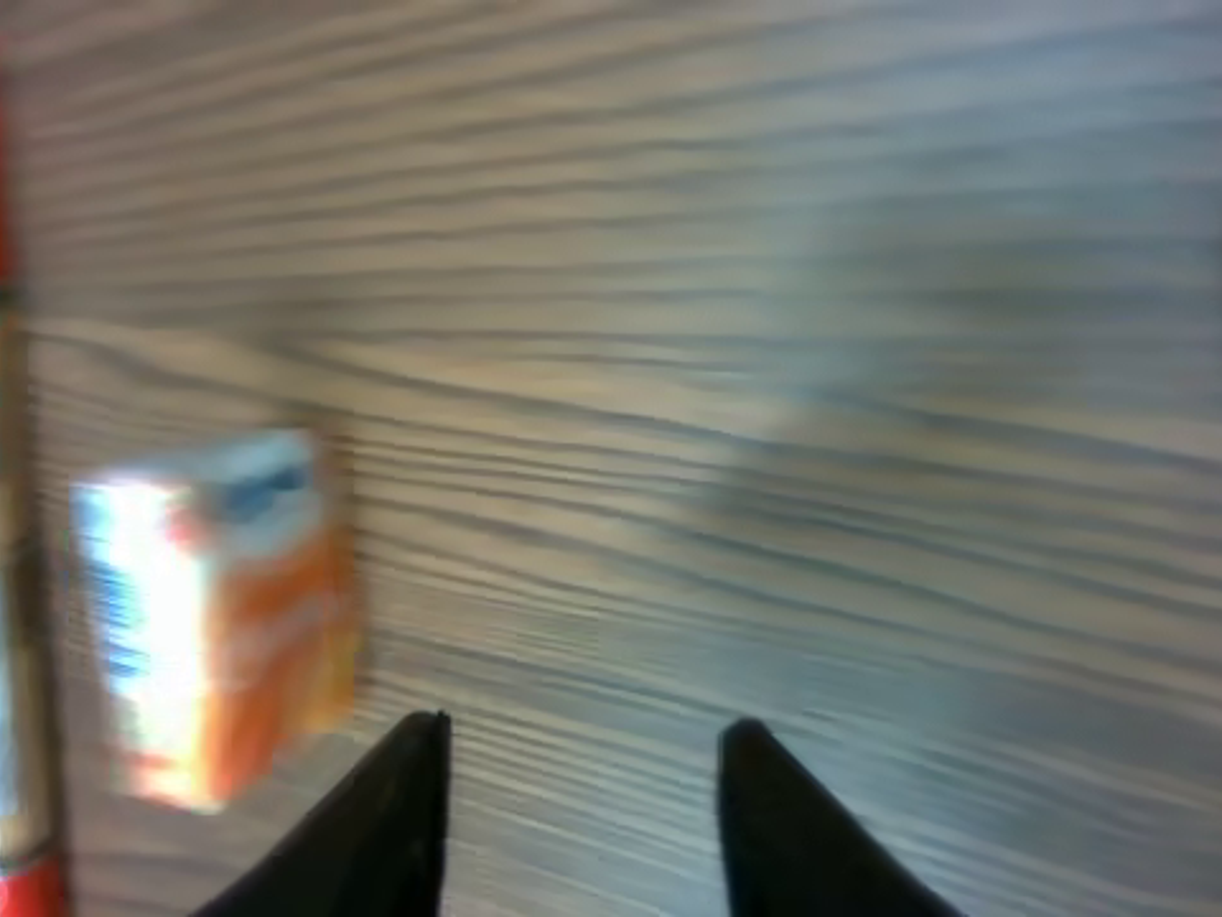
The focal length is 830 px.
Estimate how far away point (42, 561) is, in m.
0.258
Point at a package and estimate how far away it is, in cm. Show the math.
Location: (217, 546)
Edge pixels: (199, 449), (256, 778)
Size in the image = √((256 - 199)² + (778 - 449)²) = 334 px
Real size ≈ 7.6 cm
Depth = focal length × real size / size in the image = 830 × 7.6 / 334 = 18.9 cm
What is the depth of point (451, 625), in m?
0.206
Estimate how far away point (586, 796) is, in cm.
20.1
